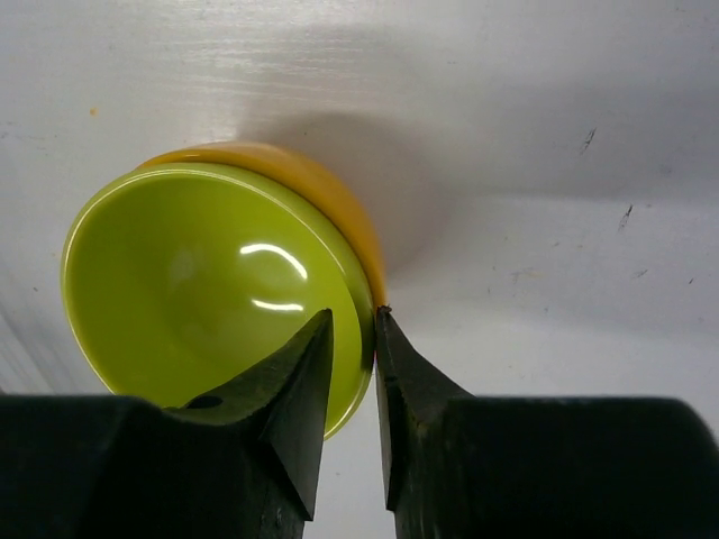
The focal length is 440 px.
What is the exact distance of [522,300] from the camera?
0.679 feet

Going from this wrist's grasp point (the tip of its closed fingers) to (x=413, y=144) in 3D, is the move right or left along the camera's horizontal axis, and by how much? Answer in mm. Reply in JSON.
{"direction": "right", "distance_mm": 24}

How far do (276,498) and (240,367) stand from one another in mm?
122

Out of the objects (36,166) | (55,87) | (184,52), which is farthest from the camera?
(36,166)

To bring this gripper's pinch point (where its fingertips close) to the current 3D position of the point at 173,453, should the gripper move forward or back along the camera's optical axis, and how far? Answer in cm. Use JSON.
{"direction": "back", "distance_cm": 10.4}

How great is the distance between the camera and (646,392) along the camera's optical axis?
0.221m

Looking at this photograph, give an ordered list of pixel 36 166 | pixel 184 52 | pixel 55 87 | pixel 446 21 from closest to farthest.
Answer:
1. pixel 446 21
2. pixel 184 52
3. pixel 55 87
4. pixel 36 166

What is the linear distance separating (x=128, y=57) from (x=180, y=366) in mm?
131

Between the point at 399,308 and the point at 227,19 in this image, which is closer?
the point at 227,19

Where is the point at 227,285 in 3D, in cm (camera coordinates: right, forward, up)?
(-6.2, 19.3, -0.8)

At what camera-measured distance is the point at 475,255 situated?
0.200m

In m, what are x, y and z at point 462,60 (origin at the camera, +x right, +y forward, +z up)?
(0.033, 0.156, 0.074)

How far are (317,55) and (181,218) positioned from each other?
0.081 metres

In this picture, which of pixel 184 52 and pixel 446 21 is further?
pixel 184 52

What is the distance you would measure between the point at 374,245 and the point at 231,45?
3.84 inches

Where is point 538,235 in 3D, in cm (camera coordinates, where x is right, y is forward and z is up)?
(7.2, 18.7, 1.4)

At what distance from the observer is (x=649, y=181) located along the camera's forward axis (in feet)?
0.540

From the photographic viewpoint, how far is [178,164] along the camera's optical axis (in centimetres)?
13.0

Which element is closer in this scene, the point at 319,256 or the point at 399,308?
the point at 319,256

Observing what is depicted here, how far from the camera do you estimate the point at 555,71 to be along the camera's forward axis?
151 millimetres

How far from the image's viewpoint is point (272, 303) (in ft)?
0.649

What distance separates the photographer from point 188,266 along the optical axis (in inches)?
7.21

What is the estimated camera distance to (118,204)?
14.7cm

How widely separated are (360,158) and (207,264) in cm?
7.9

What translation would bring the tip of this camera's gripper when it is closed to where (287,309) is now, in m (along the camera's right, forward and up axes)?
(-0.031, 0.048, 0.000)

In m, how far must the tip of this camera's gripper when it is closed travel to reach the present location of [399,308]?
0.080

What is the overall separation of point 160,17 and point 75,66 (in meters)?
0.052
